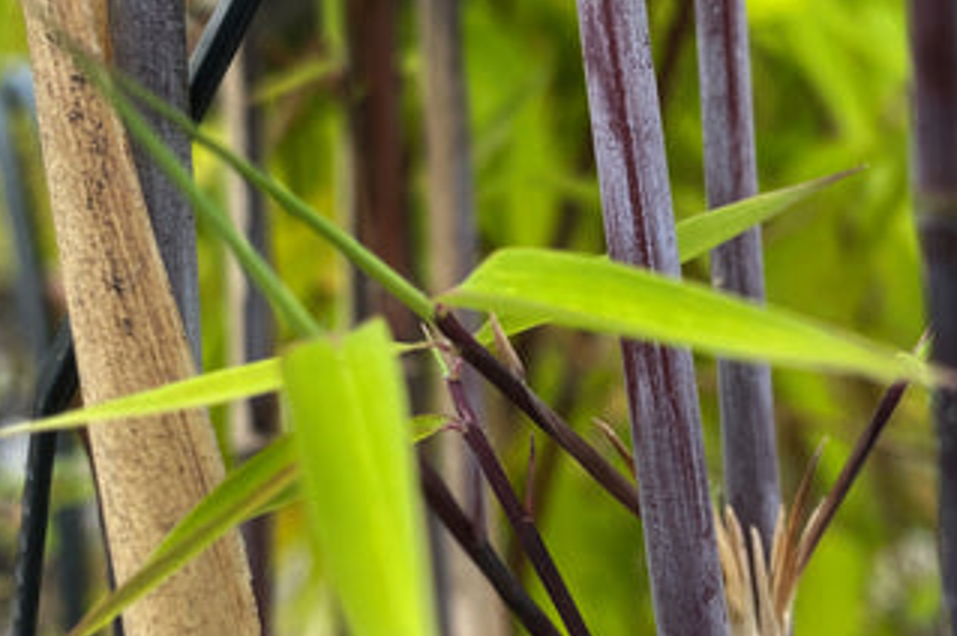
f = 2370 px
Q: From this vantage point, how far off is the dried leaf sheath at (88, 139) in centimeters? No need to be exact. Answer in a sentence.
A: The distance from the camera to the dried leaf sheath at (88, 139) is 29 centimetres.
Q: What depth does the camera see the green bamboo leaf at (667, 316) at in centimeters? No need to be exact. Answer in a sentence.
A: The range from the camera to the green bamboo leaf at (667, 316) is 26 centimetres.
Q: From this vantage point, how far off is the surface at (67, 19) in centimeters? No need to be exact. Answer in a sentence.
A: The surface at (67, 19) is at a depth of 29 centimetres.
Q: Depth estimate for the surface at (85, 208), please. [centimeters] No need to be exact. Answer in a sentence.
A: Judging by eye, the surface at (85, 208) is 29 centimetres from the camera.
